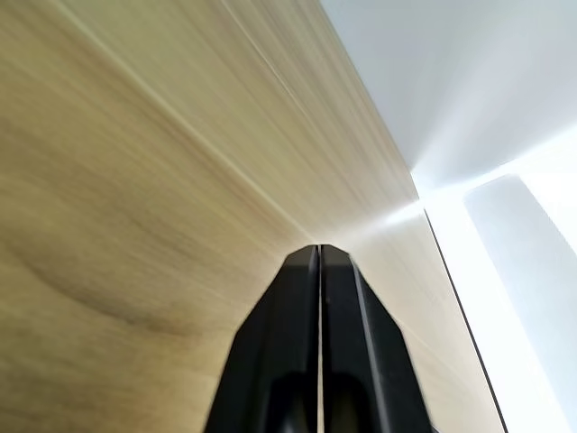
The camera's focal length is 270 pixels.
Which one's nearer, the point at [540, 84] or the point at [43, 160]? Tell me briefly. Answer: The point at [43, 160], by the look of it.
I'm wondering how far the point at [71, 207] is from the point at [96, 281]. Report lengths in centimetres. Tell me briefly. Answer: ~2.0cm
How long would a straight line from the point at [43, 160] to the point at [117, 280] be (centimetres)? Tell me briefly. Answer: About 3.5cm.
